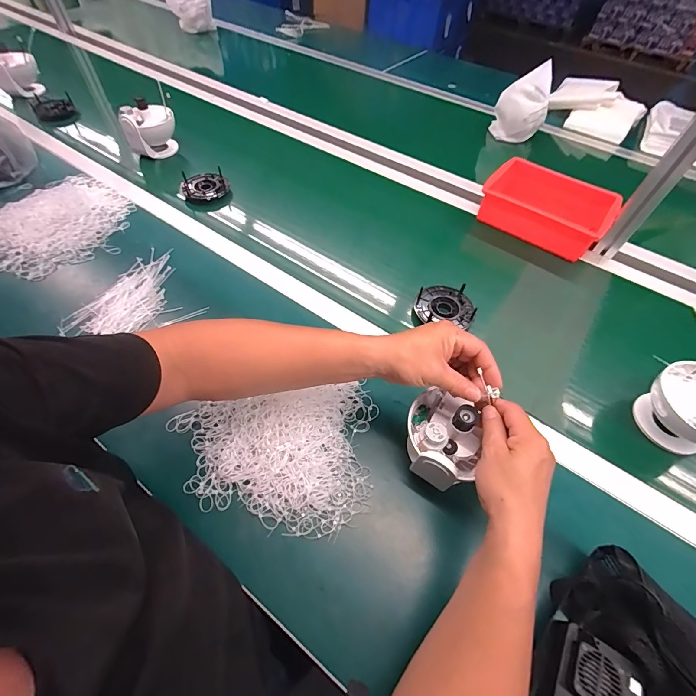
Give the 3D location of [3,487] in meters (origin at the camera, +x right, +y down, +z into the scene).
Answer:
(-0.199, 0.081, 0.199)

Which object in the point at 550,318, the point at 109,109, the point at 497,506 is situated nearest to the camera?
the point at 497,506

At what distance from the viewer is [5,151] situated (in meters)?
0.71

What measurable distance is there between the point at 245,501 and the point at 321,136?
3.083 ft

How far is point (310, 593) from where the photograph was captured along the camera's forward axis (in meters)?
0.38

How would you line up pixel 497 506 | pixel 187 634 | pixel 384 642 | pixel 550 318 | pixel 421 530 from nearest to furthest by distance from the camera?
pixel 187 634, pixel 497 506, pixel 384 642, pixel 421 530, pixel 550 318

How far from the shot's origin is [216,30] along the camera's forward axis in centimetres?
144.0

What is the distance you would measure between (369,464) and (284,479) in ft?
0.36

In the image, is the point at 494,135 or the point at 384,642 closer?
the point at 384,642

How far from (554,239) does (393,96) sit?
4.926 ft

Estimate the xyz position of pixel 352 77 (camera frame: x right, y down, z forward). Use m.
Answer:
(0.022, -1.325, 1.692)

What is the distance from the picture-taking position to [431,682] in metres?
0.28

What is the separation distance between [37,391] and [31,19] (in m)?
1.95

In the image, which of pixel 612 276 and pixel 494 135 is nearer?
pixel 612 276

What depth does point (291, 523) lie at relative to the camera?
406 mm

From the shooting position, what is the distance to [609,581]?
1.151 ft

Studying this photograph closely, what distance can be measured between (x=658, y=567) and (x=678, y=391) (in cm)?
21.8

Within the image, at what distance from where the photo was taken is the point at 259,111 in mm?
1025

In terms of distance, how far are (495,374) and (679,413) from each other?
0.949 feet

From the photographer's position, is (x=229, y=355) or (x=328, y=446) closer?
(x=229, y=355)

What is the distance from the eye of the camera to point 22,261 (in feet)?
2.04

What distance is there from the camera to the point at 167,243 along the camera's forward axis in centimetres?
67.2

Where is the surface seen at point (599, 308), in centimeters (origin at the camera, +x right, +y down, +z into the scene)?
(44.7, -7.0, 61.5)
